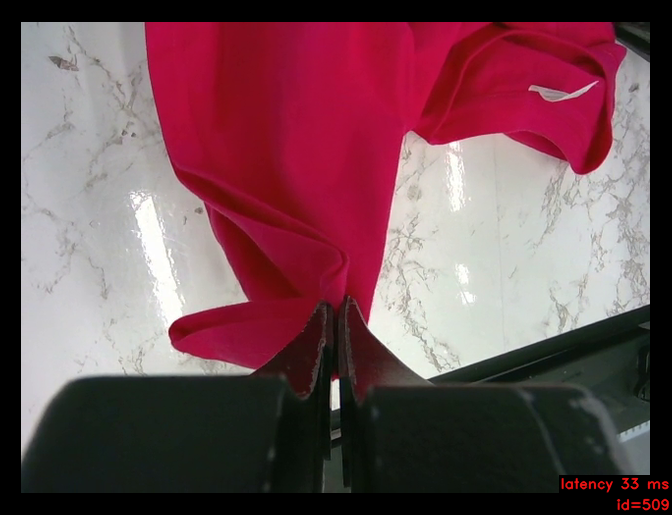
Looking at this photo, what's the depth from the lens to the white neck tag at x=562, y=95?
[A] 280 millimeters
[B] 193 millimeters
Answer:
A
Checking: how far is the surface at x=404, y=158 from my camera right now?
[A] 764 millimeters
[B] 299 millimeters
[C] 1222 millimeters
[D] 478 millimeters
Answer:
B
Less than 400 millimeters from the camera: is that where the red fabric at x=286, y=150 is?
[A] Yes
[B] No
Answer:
A
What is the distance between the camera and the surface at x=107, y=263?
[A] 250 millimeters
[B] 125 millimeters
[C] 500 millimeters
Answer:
A
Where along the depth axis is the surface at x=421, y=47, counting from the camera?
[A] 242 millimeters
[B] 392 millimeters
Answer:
A
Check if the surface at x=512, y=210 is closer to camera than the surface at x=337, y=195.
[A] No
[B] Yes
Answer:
A
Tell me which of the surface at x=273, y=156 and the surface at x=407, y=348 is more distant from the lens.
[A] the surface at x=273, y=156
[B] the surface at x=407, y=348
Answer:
B
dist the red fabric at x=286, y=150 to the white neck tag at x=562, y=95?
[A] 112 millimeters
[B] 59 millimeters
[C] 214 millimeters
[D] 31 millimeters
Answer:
C
